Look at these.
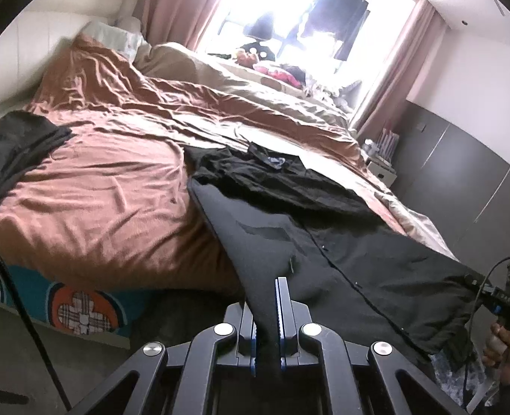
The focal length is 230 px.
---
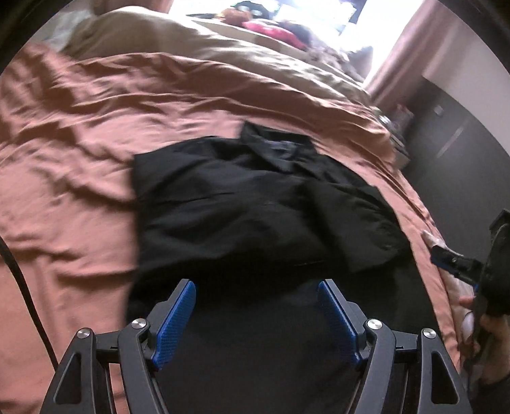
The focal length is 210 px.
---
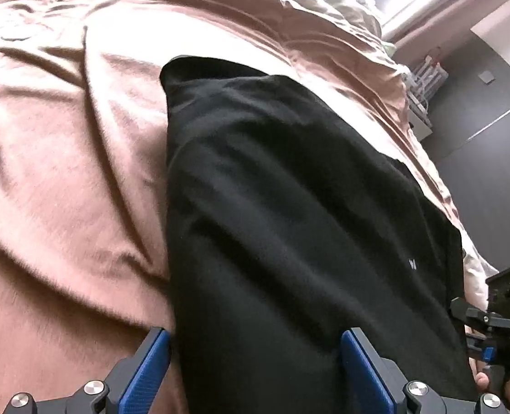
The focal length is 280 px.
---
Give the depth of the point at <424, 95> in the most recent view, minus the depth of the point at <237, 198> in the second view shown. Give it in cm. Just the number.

111.3

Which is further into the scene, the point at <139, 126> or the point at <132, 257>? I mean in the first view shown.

point at <139, 126>

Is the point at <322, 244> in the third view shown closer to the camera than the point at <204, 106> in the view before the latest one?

Yes

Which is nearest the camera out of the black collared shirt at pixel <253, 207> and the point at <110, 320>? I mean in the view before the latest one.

point at <110, 320>

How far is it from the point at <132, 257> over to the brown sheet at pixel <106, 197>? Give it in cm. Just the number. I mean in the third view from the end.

13.1

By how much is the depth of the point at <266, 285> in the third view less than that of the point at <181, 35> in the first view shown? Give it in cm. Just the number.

117.9

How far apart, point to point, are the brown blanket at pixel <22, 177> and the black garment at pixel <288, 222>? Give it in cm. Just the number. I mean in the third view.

14.4

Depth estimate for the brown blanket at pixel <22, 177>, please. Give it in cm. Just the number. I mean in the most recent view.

11.4

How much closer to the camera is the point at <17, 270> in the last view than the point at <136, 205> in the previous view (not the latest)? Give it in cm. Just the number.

13.1

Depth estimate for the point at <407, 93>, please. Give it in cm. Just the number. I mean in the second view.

121.8

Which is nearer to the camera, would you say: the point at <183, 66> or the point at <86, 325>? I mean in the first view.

point at <86, 325>

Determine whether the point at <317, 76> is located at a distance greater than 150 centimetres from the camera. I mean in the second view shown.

No

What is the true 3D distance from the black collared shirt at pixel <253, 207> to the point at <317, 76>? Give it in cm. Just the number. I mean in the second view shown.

85.9

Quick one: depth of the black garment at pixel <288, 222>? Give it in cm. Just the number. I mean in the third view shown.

11.9

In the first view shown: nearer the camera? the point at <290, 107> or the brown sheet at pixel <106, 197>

brown sheet at pixel <106, 197>

